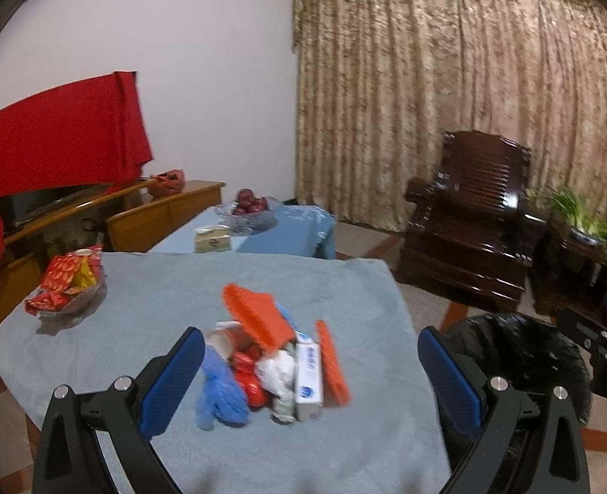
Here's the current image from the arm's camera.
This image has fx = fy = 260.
- point-to-point distance the grey-blue cloth at (x=143, y=311)–the blue disposable glove at (x=220, y=391) (inches): 14.6
- point-to-point distance the point at (x=205, y=50)–the point at (x=328, y=446) (inches): 94.9
- point-to-point distance the point at (x=479, y=254)–the point at (x=230, y=185) (inches): 77.4
- point-to-point distance the point at (x=298, y=458)–the point at (x=347, y=75) (inches): 105.1
